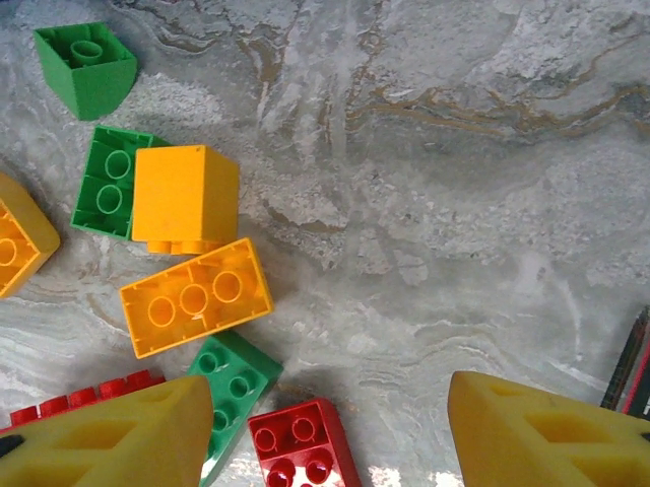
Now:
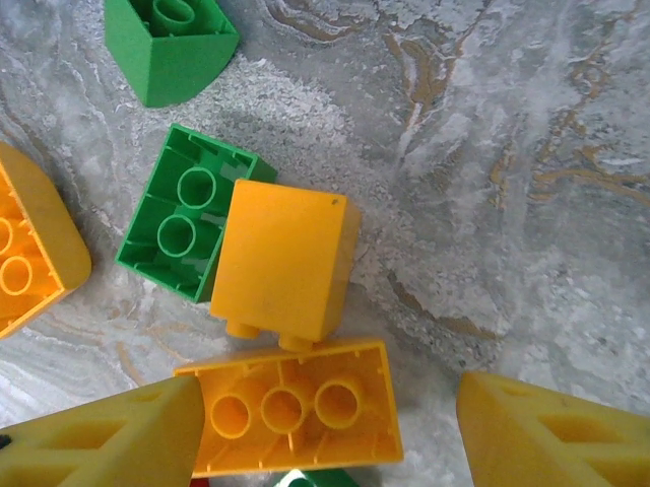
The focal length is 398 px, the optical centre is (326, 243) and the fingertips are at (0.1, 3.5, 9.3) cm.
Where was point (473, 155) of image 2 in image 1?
[306, 109]
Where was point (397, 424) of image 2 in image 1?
[267, 290]
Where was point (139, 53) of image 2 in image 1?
[66, 83]
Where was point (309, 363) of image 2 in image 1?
[206, 263]
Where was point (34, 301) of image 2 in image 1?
[20, 268]
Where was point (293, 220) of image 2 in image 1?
[175, 166]
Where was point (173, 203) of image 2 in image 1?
[105, 180]
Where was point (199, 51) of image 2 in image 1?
[109, 73]
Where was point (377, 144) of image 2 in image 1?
[243, 115]
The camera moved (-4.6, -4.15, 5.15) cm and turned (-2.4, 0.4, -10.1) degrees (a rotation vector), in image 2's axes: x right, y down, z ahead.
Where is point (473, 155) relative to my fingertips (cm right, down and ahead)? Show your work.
Match in image 1: (306, 109)
Lens distortion: small
Without the rotation = (306, 109) rotated by (2.4, -0.4, 10.1) degrees = (329, 89)
Disparity in x = 329 - 473 = -144 px
Pixels from centre = 329 - 326 = 3 px
Depth = (focal length * move right - pixels from centre * move ahead) / disparity = (398 * (-4.6) - 3 * 5.15) / (-144) = (-1830.8 - 15.45) / (-144) = -1846.25 / (-144) = 12.8 cm
Right of the camera = (x - centre x) * depth / focal length = (473 - 326) * 12.8 / 398 = 4.7 cm
Down from the camera = (y - centre y) * depth / focal length = (155 - 243) * 12.8 / 398 = -2.8 cm
From the fingertips = (right, down, depth) - fingertips = (4.7, -2.8, 12.8) - (0.1, 3.5, 9.3) = (4.6, -6.3, 3.5) cm
Between the fingers? no
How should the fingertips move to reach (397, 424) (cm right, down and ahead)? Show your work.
Match in image 1: (267, 290)
Lens distortion: small
Without the rotation = (267, 290) rotated by (2.4, -0.4, 10.1) degrees = (259, 262)
Disparity in y = 262 - 424 = -162 px
Pixels from centre = 262 - 243 = 19 px
Depth = (focal length * move down - pixels from centre * move ahead) / disparity = (398 * (-4.15) - 19 * 5.15) / (-162) = (-1651.7 - 97.85) / (-162) = -1749.55 / (-162) = 10.8 cm
Right of the camera = (x - centre x) * depth / focal length = (397 - 326) * 10.8 / 398 = 1.9 cm
Down from the camera = (y - centre y) * depth / focal length = (424 - 243) * 10.8 / 398 = 4.9 cm
From the fingertips = (right, down, depth) - fingertips = (1.9, 4.9, 10.8) - (0.1, 3.5, 9.3) = (1.8, 1.4, 1.5) cm
Between the fingers? no
